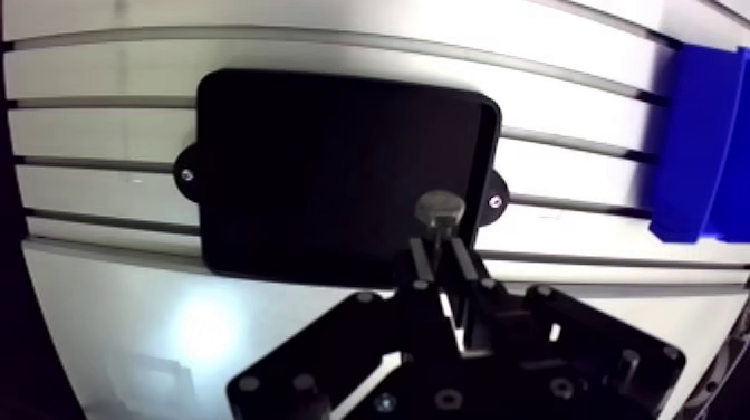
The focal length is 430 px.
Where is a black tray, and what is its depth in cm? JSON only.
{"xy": [311, 168], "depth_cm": 28.5}
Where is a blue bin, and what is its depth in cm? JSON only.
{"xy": [698, 145], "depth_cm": 24.6}
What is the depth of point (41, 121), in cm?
27.2
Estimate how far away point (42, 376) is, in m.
0.359
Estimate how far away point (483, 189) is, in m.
0.287
